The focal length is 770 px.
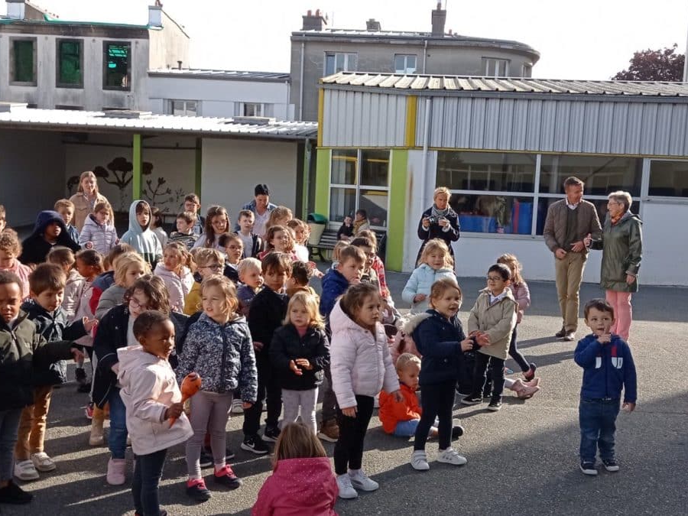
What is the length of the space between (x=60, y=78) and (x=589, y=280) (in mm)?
28505

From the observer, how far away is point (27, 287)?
21.2 ft

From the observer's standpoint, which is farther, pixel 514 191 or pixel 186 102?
pixel 186 102

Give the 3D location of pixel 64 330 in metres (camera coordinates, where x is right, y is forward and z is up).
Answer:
(-1.85, 5.20, -0.48)

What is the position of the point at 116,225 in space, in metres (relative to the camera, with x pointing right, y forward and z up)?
(-7.53, 25.93, 1.06)

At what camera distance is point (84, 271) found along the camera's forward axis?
6357 millimetres

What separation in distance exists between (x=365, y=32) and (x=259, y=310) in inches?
1329

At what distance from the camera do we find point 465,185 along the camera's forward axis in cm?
1520

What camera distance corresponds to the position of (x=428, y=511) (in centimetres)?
480

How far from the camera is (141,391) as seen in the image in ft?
13.9

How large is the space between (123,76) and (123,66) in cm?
42

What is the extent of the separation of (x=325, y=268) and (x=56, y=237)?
818 centimetres

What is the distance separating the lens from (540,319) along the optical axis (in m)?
11.1

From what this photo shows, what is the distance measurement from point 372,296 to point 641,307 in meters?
8.88

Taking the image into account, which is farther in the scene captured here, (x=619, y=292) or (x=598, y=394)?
(x=619, y=292)

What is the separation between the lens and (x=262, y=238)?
938cm

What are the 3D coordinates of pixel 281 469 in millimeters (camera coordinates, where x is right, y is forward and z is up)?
(-276, 3446, -939)

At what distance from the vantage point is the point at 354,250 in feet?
20.3

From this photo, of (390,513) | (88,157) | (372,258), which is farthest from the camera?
(88,157)

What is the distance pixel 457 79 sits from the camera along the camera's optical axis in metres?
18.7

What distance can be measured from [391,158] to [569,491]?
1095 centimetres

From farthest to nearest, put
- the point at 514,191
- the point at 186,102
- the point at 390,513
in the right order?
1. the point at 186,102
2. the point at 514,191
3. the point at 390,513

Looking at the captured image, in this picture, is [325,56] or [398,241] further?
[325,56]
